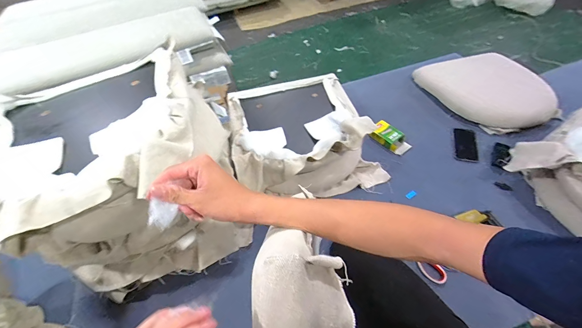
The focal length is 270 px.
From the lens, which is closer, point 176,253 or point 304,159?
point 176,253

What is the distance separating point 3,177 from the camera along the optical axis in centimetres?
49.9

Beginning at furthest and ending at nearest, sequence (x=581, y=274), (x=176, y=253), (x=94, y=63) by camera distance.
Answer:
1. (x=94, y=63)
2. (x=176, y=253)
3. (x=581, y=274)

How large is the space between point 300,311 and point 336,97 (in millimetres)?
896

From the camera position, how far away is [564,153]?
72.2cm

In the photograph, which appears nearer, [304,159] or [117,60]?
[304,159]

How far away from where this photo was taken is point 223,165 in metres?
0.710

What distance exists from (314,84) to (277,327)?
0.981m

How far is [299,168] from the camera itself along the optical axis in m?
0.825

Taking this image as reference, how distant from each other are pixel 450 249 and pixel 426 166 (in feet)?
2.361

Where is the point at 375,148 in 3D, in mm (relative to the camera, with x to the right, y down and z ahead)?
(313, -58, 1015)

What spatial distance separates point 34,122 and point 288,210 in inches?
28.02

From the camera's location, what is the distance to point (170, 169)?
1.141 feet

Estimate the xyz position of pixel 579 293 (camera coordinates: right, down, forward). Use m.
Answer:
(0.260, 0.117, 0.246)

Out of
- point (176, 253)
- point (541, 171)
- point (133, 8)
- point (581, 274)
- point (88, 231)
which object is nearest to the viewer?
point (581, 274)

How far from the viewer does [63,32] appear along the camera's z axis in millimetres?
1581

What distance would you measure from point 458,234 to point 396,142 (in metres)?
0.750

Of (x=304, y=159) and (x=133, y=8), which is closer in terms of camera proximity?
(x=304, y=159)

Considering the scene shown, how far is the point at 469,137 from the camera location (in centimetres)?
99.2

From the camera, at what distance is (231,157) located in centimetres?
84.9

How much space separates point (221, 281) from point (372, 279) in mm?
422

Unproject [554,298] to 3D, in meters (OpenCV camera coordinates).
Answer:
(0.249, 0.127, 0.258)

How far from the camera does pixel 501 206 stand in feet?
2.851
